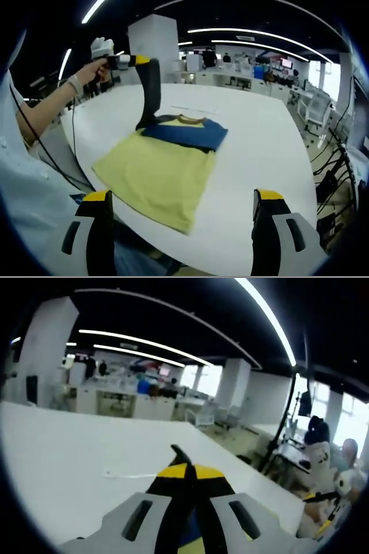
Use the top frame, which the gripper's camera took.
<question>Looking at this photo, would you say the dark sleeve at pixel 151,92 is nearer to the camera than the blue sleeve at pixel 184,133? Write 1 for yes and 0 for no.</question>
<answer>1</answer>
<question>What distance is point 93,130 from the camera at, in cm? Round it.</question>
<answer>Approximately 56 cm.</answer>
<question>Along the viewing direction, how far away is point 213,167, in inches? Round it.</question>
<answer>Approximately 12 in.</answer>
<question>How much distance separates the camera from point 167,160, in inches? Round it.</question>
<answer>Approximately 14 in.</answer>
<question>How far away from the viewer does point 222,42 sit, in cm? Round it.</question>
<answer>Approximately 464 cm.</answer>
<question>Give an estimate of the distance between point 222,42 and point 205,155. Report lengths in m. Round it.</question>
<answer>Approximately 6.93 m.</answer>
